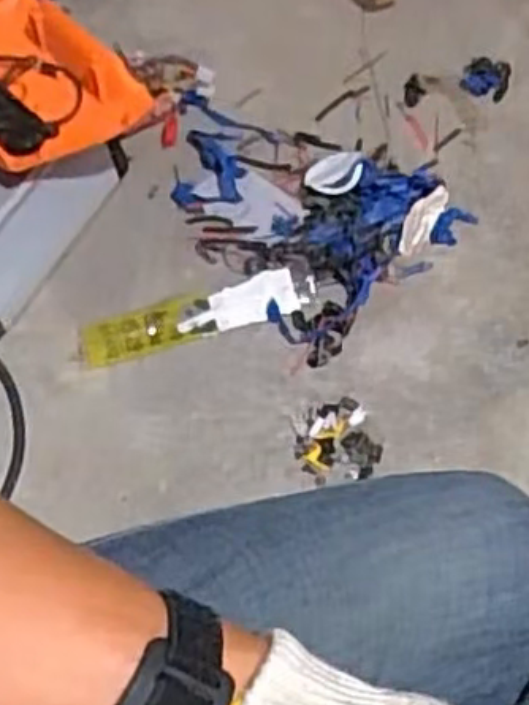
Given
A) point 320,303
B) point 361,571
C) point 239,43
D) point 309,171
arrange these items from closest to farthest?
point 361,571, point 320,303, point 309,171, point 239,43

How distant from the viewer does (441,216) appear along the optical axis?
41.52 inches

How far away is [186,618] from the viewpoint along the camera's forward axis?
35.3 cm

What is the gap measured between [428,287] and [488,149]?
226 millimetres

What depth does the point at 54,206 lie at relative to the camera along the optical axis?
1.053 m

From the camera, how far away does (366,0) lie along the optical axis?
4.351 feet

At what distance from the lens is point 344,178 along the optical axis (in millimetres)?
1106

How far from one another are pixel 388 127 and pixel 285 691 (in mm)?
945

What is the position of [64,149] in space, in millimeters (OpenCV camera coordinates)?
(-187, -193, 997)

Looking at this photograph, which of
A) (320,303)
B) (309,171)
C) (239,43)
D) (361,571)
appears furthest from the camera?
(239,43)

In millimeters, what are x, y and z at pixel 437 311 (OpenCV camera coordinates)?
(181, -42, 1018)

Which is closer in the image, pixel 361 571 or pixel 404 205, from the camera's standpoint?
pixel 361 571

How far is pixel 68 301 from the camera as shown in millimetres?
1065

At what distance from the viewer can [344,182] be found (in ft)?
3.615

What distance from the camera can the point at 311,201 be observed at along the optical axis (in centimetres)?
110.8

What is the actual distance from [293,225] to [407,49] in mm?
324

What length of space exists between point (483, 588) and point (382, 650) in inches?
2.16

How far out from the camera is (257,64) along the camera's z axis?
1.308 m

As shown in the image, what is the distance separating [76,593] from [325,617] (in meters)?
0.119

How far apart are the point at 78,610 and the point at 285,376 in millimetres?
663

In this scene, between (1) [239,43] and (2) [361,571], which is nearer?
(2) [361,571]

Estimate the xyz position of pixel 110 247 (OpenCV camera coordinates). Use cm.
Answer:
(-16.0, -11.0, 110.0)
